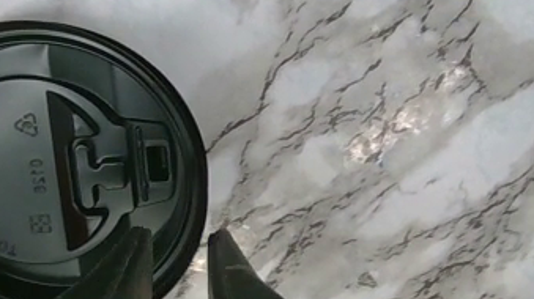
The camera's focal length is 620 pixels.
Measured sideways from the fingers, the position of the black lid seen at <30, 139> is 4 cm to the left.
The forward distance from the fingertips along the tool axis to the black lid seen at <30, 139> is 4 cm.
